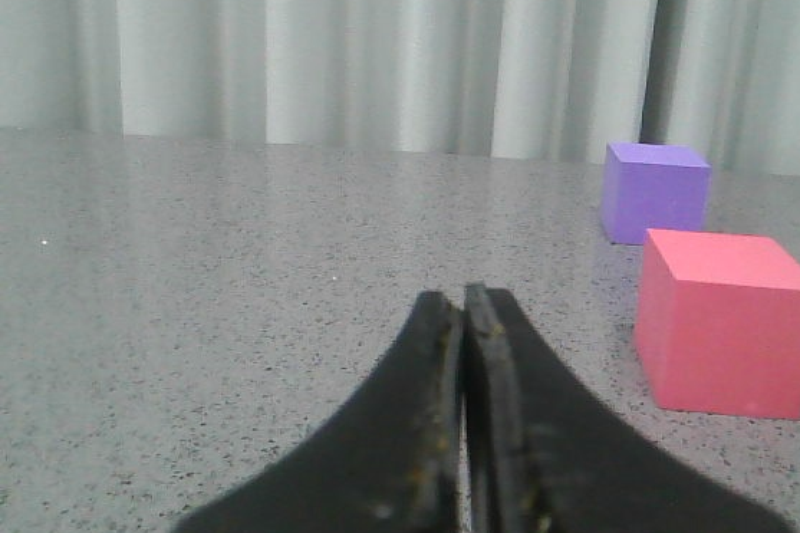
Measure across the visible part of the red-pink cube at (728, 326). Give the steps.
Physical size: about 8.2 cm
Opposite edges: (720, 413), (737, 234)
Size in pixels = sqrt((737 - 720)^2 + (413 - 234)^2) = 180 px
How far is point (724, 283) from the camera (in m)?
0.285
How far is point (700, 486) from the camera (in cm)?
6.5
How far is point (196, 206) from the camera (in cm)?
51.7
